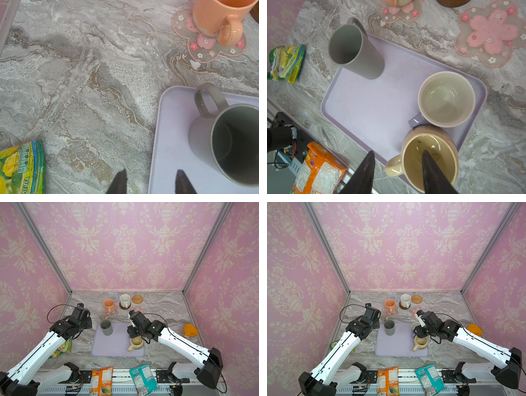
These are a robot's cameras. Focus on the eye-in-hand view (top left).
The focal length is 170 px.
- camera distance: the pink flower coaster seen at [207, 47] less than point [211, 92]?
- No
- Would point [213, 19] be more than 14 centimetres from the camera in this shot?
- Yes
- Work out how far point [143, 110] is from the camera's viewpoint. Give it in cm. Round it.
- 31 centimetres
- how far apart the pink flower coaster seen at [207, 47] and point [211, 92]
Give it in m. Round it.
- 0.15 metres
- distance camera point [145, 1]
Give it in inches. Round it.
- 14 inches
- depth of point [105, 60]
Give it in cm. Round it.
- 34 centimetres
